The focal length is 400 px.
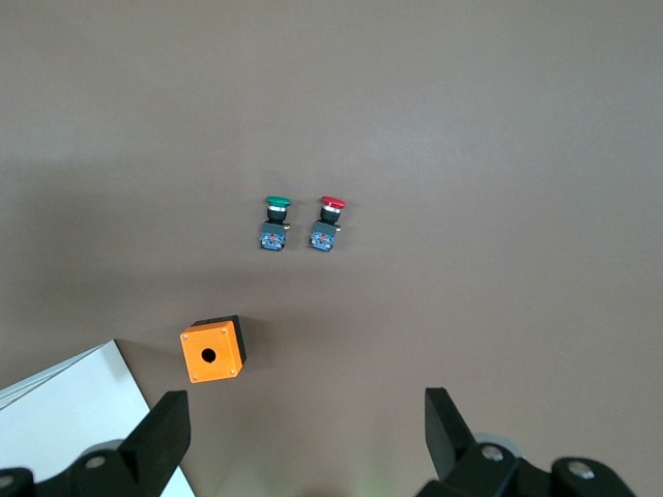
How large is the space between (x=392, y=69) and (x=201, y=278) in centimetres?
43.3

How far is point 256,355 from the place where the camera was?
657 mm

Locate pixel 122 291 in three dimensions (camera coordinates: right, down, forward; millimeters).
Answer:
(-343, 67, 647)

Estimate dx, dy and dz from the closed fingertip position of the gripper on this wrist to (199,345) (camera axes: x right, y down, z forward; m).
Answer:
(-0.188, 0.081, 0.426)

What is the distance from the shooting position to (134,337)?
2.156 feet

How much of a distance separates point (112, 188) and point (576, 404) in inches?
32.53

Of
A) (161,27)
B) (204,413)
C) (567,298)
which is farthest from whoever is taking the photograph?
(204,413)

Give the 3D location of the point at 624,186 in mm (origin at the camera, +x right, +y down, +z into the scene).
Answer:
(441, -96, 603)

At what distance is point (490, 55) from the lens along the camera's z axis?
581mm

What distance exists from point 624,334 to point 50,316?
93.4cm

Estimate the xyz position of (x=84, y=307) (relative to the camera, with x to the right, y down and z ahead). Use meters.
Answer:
(-0.409, 0.093, 0.652)

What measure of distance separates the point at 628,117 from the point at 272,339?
638 mm

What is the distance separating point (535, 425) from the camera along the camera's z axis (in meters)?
0.662

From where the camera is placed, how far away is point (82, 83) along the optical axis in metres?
0.602

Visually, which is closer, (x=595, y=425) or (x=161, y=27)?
(x=161, y=27)

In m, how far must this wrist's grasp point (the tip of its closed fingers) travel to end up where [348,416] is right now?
0.551

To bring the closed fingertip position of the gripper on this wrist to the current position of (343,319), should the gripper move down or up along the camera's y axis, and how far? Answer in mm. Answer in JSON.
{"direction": "down", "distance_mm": 51}

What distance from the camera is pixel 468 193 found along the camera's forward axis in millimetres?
611

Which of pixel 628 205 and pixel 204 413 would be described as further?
pixel 204 413

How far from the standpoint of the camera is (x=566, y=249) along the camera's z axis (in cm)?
61.9

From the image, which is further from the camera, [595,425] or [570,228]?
[595,425]

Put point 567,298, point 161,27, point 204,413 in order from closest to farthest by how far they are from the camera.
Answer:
point 161,27, point 567,298, point 204,413

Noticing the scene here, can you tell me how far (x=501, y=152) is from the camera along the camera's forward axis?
601mm

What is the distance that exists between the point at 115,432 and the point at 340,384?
1.112ft

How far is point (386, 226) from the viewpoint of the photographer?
622mm

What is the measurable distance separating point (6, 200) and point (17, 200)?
0.054ft

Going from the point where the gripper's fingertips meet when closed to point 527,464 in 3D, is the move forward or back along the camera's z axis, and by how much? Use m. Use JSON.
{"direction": "back", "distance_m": 0.058}
